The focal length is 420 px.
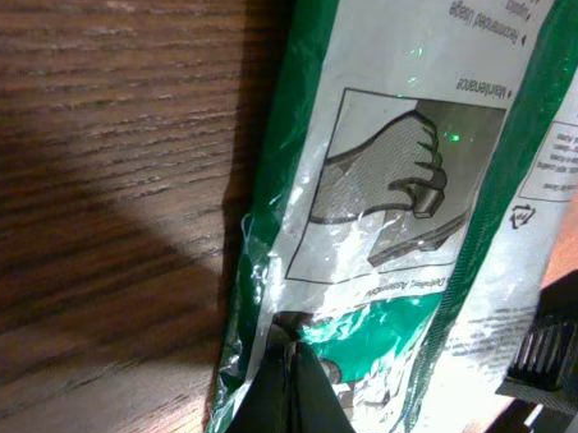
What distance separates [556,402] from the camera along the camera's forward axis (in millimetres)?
186

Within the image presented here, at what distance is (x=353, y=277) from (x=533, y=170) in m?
0.064

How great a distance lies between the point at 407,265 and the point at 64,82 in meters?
0.078

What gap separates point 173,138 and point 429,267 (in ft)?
0.230

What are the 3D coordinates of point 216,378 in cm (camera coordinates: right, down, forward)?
(-1.6, 3.6, 9.1)

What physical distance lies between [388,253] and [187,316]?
45 mm

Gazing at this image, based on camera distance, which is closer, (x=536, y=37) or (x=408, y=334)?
(x=536, y=37)

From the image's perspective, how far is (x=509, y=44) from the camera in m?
0.085

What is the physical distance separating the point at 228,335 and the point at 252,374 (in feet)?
0.036

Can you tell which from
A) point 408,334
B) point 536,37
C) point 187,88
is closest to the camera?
point 187,88

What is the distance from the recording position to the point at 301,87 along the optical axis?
2.63 inches

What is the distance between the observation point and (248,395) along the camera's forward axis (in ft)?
0.226

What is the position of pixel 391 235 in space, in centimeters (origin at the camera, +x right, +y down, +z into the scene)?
(2.3, 0.4, 9.1)

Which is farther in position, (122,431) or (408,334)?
(408,334)

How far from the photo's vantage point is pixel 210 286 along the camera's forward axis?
79 millimetres

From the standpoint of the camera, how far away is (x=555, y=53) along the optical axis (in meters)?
0.096

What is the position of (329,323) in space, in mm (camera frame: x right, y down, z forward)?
(9, 24, 93)

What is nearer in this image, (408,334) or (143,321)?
(143,321)

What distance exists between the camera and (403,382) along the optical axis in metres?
0.124

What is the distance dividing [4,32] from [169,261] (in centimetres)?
3.9

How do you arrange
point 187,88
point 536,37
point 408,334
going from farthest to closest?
point 408,334 → point 536,37 → point 187,88

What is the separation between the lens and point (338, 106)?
0.070 m

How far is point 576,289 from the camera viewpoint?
0.173 metres
